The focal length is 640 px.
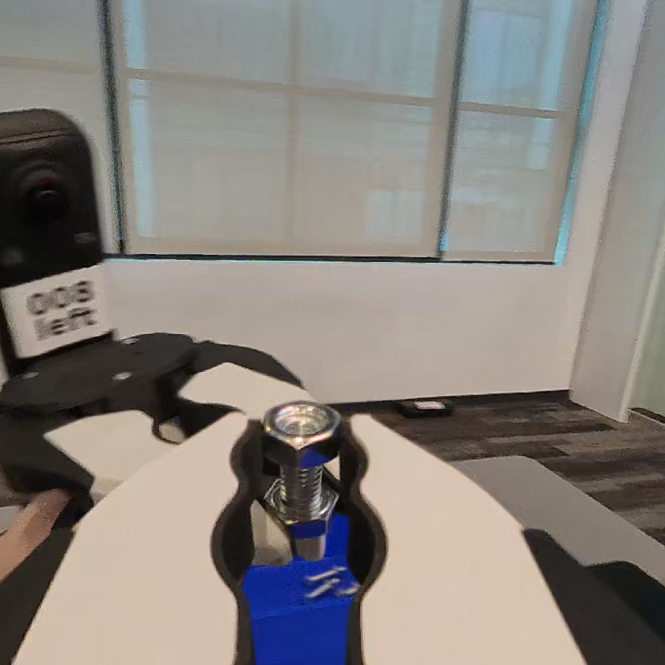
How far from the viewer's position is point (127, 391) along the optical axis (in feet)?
0.70

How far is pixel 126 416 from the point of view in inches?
7.52

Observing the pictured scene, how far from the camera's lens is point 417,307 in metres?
3.34

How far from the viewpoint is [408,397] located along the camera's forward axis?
3.43 meters

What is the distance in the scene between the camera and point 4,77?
8.576 feet
